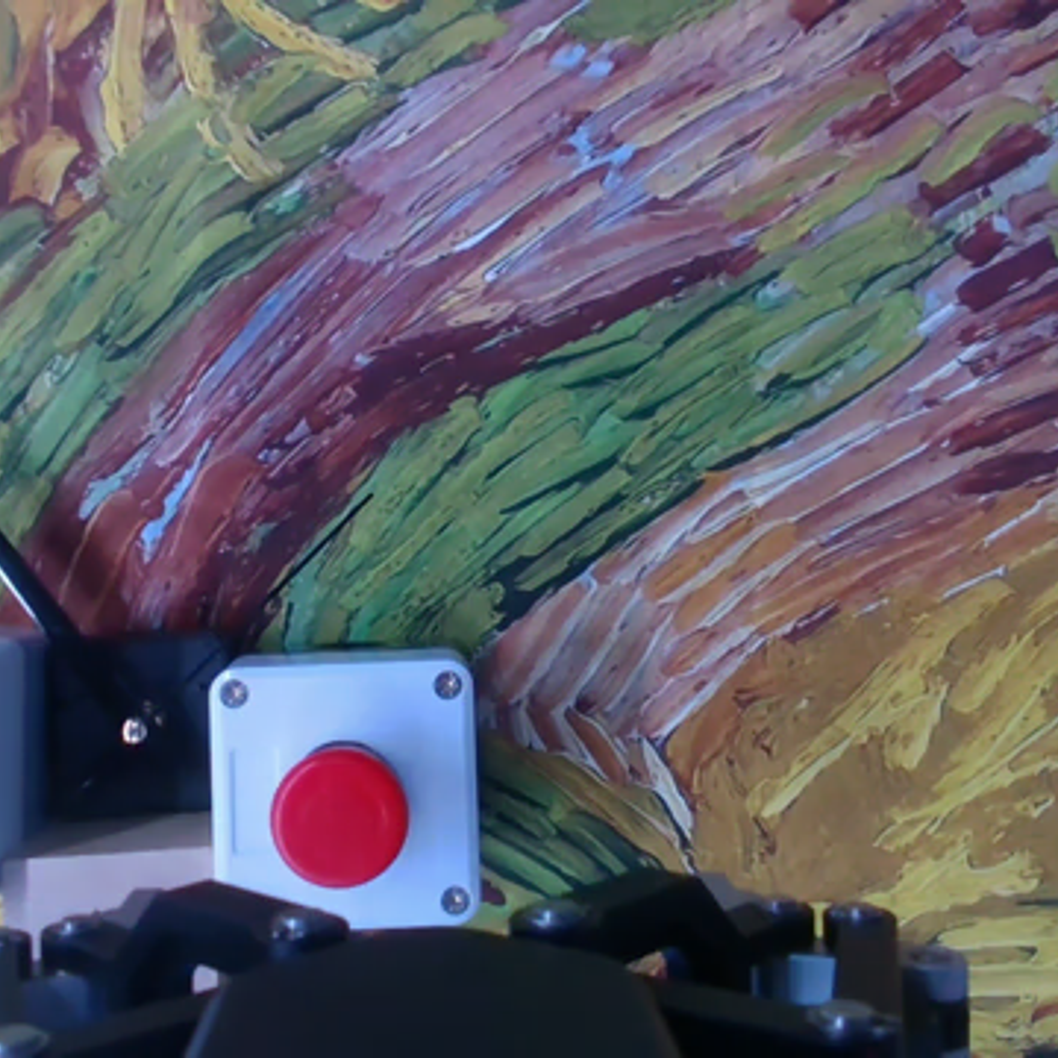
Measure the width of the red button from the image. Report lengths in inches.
1.3
